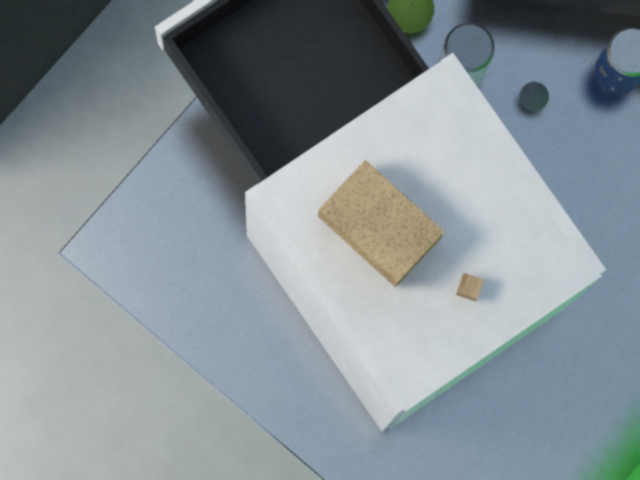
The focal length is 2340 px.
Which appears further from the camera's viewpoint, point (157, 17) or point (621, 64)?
point (157, 17)

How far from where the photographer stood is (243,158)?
283.9 centimetres

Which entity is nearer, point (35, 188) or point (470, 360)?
point (470, 360)

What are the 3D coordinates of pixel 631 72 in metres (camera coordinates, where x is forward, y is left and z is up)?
(3.040, -0.405, 0.218)

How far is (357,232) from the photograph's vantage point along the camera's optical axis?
8.866 ft

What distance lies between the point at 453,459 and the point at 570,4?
2.079 ft

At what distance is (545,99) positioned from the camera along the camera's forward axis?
3124mm

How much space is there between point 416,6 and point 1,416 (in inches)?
43.06

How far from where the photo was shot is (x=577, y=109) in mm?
3156

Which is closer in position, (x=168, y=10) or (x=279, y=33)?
(x=279, y=33)

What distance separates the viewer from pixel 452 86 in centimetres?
278.9

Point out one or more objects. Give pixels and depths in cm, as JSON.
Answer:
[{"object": "cube", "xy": [469, 287], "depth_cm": 273.1}, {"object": "box", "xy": [380, 223], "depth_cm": 270.4}]

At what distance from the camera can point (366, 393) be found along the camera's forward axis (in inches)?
116.10

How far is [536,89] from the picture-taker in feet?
10.232

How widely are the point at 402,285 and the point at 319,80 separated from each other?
0.306 metres

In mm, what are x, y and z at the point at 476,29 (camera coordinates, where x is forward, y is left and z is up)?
(3043, -203, 274)

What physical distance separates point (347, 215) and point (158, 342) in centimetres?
114.2

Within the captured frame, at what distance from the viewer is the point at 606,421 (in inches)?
121.98
